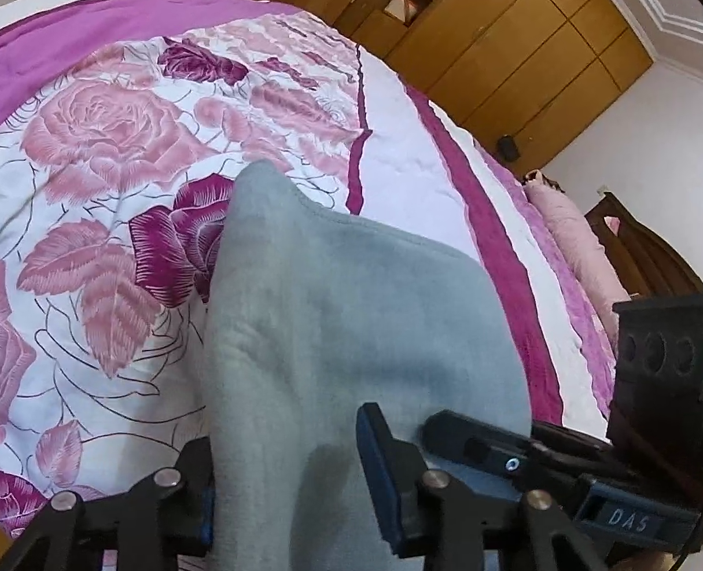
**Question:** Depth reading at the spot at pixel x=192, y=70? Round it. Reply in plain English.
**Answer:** Maybe 0.29 m.

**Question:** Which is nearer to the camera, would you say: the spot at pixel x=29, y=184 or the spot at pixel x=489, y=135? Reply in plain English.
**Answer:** The spot at pixel x=29, y=184 is closest.

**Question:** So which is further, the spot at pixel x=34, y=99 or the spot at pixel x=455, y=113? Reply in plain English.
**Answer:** the spot at pixel x=455, y=113

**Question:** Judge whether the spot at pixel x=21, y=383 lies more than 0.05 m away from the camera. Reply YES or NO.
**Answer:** YES

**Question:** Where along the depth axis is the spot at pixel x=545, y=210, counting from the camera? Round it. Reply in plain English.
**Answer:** 1.57 m.

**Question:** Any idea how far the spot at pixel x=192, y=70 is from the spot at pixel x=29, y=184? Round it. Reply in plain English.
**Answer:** Estimated: 0.22 m.

